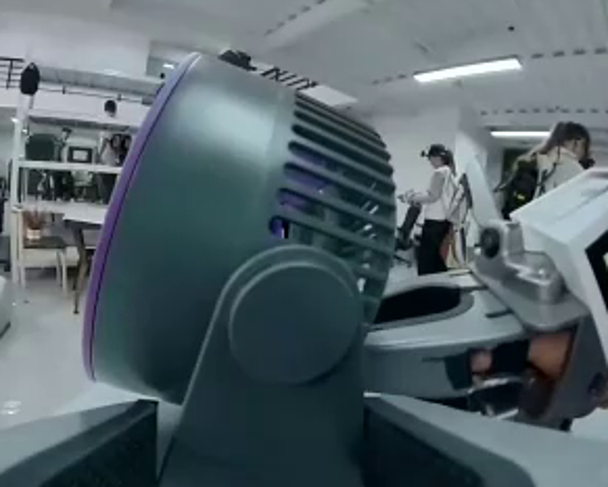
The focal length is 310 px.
Q1. Compare the spot at 535,364 with the spot at 421,7: which one is closer to the camera?
A1. spot at 535,364

Q2. What is the distance between the spot at 203,32 and the spot at 469,318, measured point to point (m)?
A2. 4.15

Q3. Distance of the spot at 57,327 from the lens (m)?
A3. 1.59

Q4. Which is more close to camera, the spot at 203,32 or the spot at 44,283?
A4. spot at 44,283

Q5. Less than 0.35 meters from the camera: is that where the spot at 469,318 is?
A5. yes

Q6. I want to know how far the spot at 105,7 is from the camera. Answer in m.
A6. 2.42

Q7. How far is the spot at 57,327 from the spot at 535,364 (m)?
A7. 2.25

